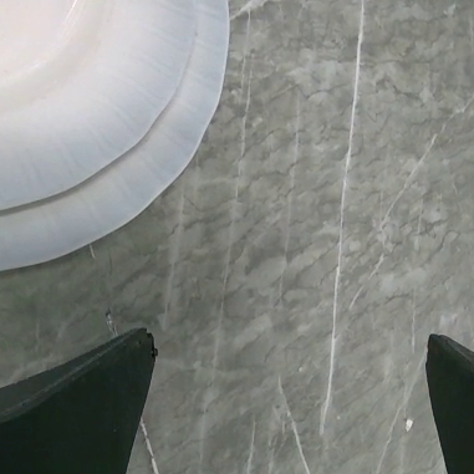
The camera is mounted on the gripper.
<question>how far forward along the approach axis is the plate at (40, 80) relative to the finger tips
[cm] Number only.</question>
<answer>7.1</answer>
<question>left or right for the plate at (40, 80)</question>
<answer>left</answer>
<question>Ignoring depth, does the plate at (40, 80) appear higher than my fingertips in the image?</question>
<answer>yes</answer>
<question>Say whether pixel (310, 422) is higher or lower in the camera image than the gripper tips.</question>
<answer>lower</answer>
